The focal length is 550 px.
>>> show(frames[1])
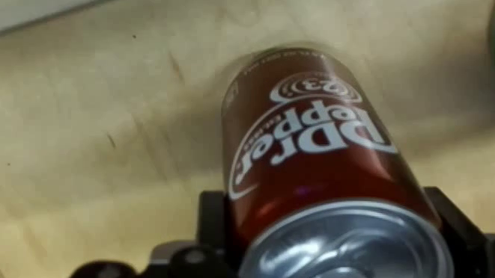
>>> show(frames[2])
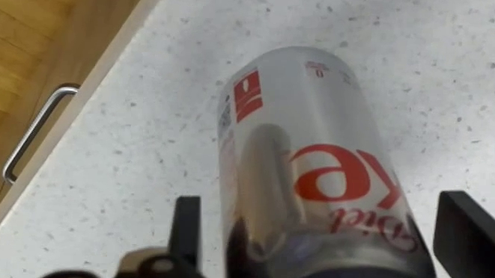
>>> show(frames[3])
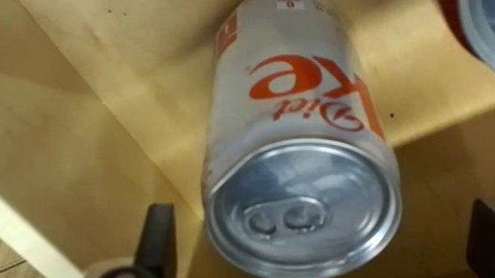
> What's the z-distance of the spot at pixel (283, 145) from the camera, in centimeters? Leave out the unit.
13.2
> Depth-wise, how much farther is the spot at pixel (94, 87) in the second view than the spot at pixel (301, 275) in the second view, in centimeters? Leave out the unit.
7.8
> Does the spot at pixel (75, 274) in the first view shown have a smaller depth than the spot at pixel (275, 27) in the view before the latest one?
Yes.
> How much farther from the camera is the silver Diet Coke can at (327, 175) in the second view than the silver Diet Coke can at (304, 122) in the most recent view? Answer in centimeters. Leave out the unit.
2.2
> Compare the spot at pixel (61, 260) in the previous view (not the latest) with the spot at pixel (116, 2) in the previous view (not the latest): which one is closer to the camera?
spot at pixel (61, 260) in the previous view (not the latest)
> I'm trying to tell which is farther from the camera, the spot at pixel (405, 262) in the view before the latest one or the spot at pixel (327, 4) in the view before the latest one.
spot at pixel (327, 4) in the view before the latest one
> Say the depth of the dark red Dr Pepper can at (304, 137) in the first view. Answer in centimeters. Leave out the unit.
15.4
